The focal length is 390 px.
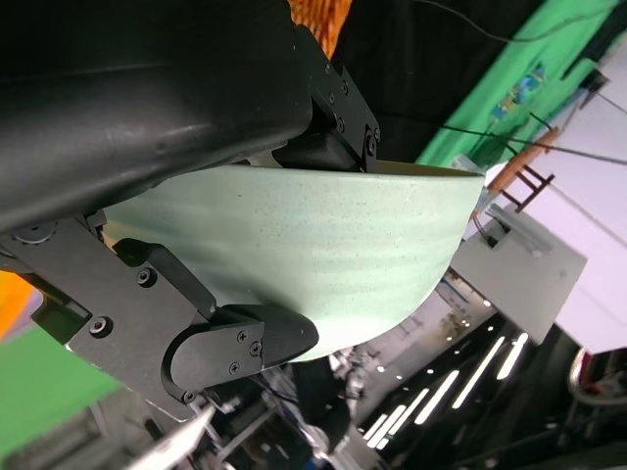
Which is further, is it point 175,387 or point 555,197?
point 555,197

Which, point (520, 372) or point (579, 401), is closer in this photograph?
point (579, 401)

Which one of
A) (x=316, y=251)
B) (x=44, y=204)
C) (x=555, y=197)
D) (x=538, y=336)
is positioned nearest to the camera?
(x=44, y=204)

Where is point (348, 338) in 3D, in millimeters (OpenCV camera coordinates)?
(10, 36, 135)

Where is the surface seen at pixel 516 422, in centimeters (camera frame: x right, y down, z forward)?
(230.0, 217.9, 443.3)

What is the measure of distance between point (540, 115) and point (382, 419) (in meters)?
5.416

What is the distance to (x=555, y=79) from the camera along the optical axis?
88.0 cm

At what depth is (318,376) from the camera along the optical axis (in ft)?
6.739

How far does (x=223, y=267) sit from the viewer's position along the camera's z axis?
11.6cm

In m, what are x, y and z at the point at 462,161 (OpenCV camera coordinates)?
(0.301, -0.158, 0.807)

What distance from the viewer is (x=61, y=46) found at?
0.049 metres

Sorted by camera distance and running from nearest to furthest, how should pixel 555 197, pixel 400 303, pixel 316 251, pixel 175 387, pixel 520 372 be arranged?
pixel 175 387, pixel 316 251, pixel 400 303, pixel 555 197, pixel 520 372

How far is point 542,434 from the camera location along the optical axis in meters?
3.994

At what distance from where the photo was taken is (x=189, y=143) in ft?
0.201

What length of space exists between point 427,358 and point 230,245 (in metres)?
5.982

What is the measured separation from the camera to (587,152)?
60.89 inches

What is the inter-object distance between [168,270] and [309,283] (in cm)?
4.7

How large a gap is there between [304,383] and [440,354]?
163.20 inches

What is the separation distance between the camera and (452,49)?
67.0cm

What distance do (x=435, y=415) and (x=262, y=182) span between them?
237.23 inches

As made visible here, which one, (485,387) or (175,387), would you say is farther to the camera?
(485,387)

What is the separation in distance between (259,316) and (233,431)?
3.247 meters

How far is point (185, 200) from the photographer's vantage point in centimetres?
10.0
